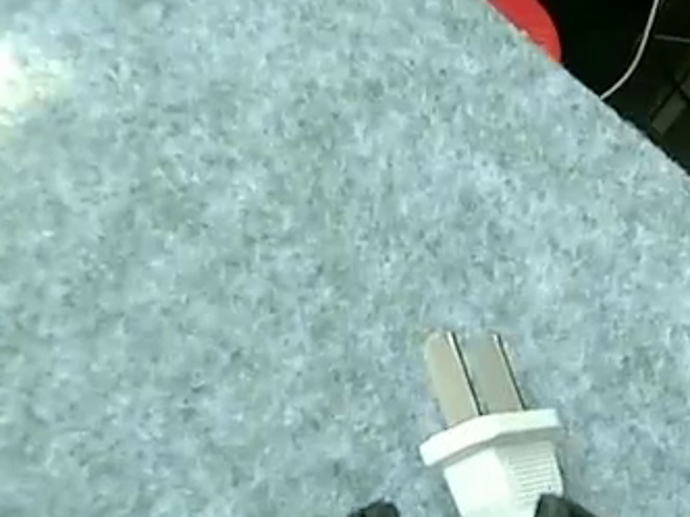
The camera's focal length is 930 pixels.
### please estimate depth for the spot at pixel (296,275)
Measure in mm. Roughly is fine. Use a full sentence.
In camera coordinates, the spot at pixel (296,275) has a depth of 173 millimeters.

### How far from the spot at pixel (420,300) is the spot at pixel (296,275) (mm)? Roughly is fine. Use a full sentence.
The segment joining the spot at pixel (296,275) and the spot at pixel (420,300) has a length of 24 millimeters.

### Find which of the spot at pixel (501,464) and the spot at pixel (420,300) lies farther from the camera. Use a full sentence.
Out of the spot at pixel (501,464) and the spot at pixel (420,300), the one further from the camera is the spot at pixel (420,300).

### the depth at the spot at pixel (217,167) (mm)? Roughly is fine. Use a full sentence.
Looking through the camera, the spot at pixel (217,167) is about 180 millimeters away.

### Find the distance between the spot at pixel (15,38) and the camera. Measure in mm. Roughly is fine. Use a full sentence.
The depth at the spot at pixel (15,38) is 183 millimeters.

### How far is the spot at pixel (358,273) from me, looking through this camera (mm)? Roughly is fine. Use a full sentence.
Looking through the camera, the spot at pixel (358,273) is about 176 millimeters away.

